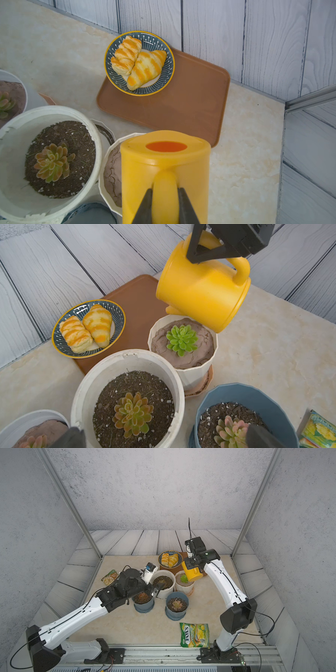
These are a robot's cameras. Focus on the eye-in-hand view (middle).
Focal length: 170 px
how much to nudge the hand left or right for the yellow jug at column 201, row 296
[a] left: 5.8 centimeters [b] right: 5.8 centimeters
[b]
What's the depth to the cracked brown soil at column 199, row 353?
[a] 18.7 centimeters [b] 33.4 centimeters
[b]
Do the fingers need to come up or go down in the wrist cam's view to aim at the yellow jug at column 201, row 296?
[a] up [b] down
[a]
